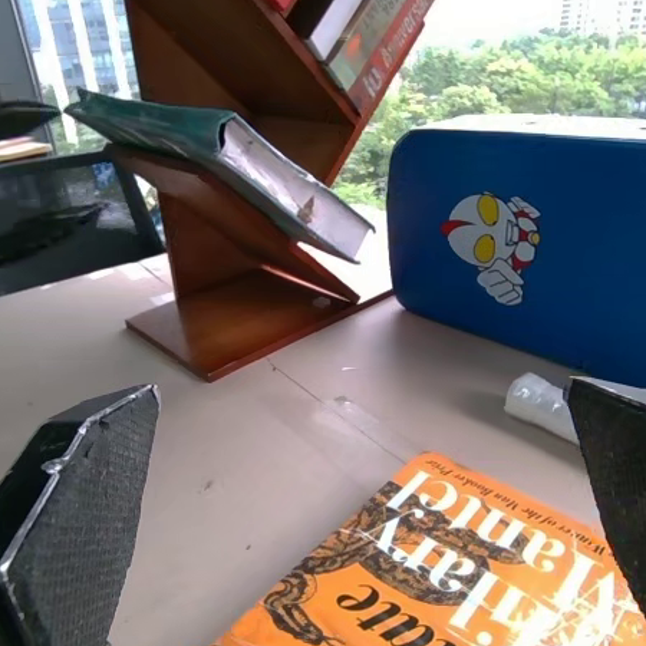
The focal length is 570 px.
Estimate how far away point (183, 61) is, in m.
0.501
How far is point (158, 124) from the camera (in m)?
0.342
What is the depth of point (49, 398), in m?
0.431
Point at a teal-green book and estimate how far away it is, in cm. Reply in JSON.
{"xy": [208, 137], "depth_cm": 30.6}
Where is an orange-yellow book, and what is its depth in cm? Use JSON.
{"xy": [454, 577], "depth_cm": 23.9}
